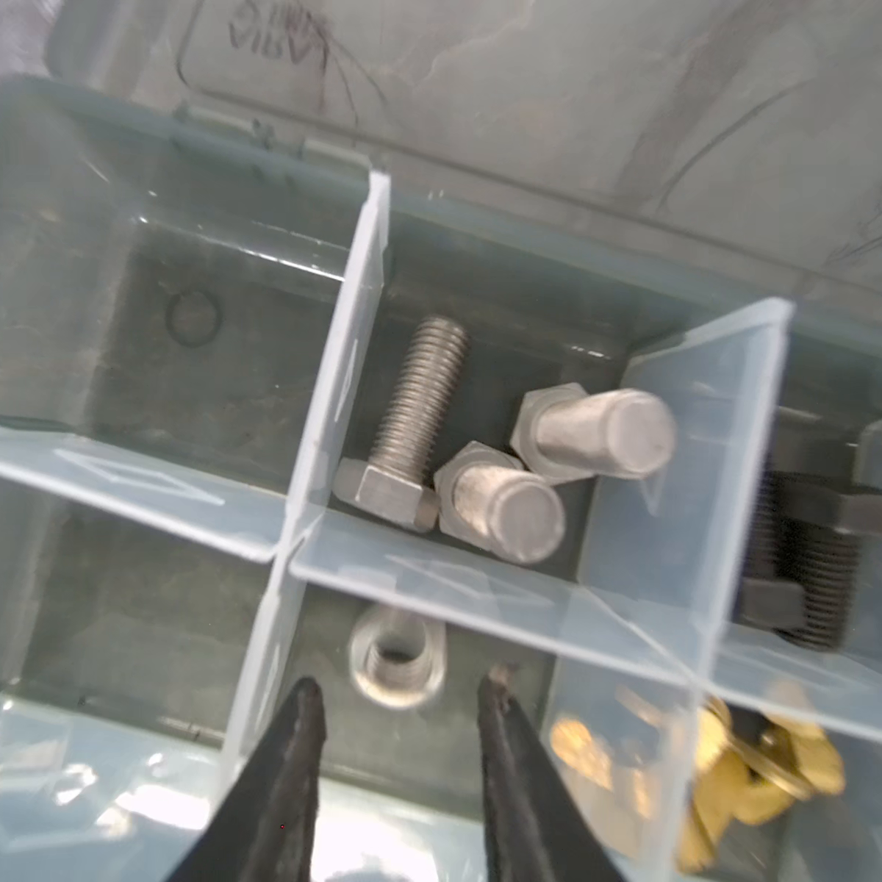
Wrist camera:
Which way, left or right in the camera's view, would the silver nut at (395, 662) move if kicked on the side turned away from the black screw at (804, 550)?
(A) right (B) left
(A)
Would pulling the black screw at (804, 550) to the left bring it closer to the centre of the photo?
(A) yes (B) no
(A)
